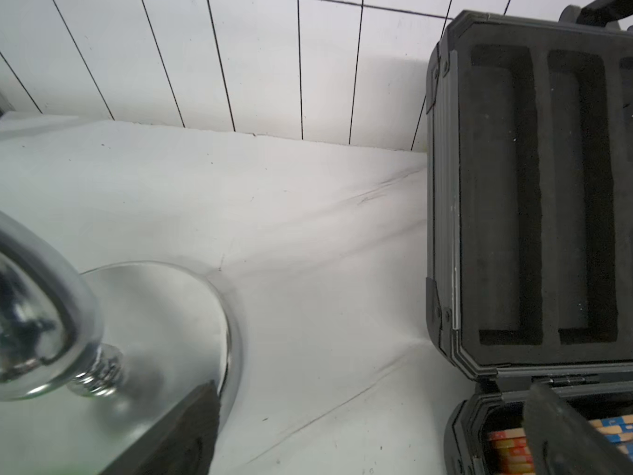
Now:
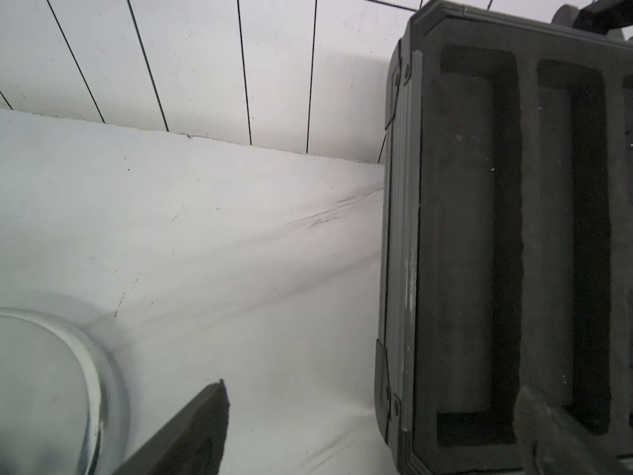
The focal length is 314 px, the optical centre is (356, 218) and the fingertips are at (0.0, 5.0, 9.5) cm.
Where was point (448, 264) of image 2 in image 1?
[481, 215]
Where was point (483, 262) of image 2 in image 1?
[510, 213]
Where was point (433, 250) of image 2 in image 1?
[470, 200]
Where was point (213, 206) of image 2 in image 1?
[280, 188]
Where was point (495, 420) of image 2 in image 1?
[523, 335]
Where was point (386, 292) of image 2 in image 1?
[433, 239]
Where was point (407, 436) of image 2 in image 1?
[457, 334]
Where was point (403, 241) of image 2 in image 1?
[445, 196]
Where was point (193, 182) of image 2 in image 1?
[262, 171]
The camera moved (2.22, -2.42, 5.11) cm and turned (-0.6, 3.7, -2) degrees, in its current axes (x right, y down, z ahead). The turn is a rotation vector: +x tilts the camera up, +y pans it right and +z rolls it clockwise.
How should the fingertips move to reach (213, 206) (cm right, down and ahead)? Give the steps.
Match in image 1: (280, 188)
Lens distortion: small
Corrected for the turn = (280, 188) rotated by (0.6, -3.7, 2) degrees = (259, 181)
Parallax in x = 259 - 213 = 46 px
Pixels from centre = 259 - 356 = -97 px
Depth = (focal length × move right - pixels from centre × move ahead) / parallax = (314 × 2.22 - (-97) × 5.11) / 46 = (697.08 - (-495.67)) / 46 = 1192.75 / 46 = 25.9 cm
Right of the camera = (x - centre x) × depth / focal length = (213 - 356) × 25.9 / 314 = -11.8 cm
Down from the camera = (y - centre y) × depth / focal length = (206 - 218) × 25.9 / 314 = -1.0 cm
Offset = (right, down, depth) - fingertips = (-11.8, -1.0, 25.9) - (0.0, 5.0, 9.5) = (-11.8, -6.0, 16.4) cm
Between the fingers? no
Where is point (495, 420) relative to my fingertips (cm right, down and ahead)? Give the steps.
Match in image 1: (523, 335)
Lens distortion: small
Corrected for the turn = (523, 335) rotated by (0.6, -3.7, 2) degrees = (493, 333)
Parallax in y = 333 - 420 = -87 px
Pixels from centre = 333 - 218 = 115 px
Depth = (focal length × move down - pixels from centre × move ahead) / parallax = (314 × (-2.42) - 115 × 5.11) / (-87) = (-759.88 - 587.65) / (-87) = -1347.53 / (-87) = 15.5 cm
Right of the camera ≈ 6.8 cm
Down from the camera ≈ 9.3 cm
Offset = (right, down, depth) - fingertips = (6.8, 9.3, 15.5) - (0.0, 5.0, 9.5) = (6.8, 4.3, 6.0) cm
Between the fingers? no
